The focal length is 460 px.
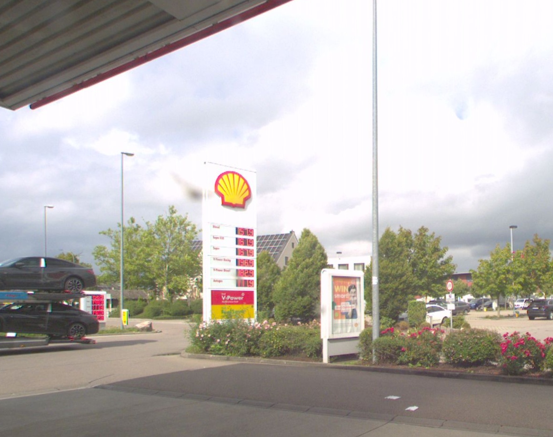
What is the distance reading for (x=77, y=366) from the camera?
1487 cm

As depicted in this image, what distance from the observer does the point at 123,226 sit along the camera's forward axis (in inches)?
3050

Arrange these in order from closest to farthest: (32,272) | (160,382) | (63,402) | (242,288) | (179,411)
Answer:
(179,411)
(63,402)
(160,382)
(242,288)
(32,272)

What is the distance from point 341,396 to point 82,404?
4420 millimetres

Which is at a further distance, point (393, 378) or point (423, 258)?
point (423, 258)

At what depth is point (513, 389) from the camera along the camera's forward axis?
703 centimetres

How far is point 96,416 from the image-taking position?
24.4ft

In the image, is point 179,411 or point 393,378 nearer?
point 179,411

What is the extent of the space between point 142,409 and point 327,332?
6280 mm

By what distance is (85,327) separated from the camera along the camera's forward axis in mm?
20698

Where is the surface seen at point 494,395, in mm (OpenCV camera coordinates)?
(3573, 2845, 6680)

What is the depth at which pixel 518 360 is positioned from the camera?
814cm

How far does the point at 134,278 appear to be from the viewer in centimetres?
7655

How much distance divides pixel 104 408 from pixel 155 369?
17.0ft

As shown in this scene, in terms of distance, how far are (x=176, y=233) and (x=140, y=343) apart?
47088 millimetres

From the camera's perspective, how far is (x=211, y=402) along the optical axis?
796 cm

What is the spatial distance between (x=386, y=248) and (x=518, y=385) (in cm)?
1915

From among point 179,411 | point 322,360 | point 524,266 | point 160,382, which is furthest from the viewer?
point 524,266

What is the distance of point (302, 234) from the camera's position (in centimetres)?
3553

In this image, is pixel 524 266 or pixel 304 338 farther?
pixel 524 266

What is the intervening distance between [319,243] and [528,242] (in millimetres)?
19454

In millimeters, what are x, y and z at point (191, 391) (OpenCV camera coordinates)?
(-1603, 3289, 9116)

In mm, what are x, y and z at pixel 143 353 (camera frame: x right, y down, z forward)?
(-4971, 5191, 18901)
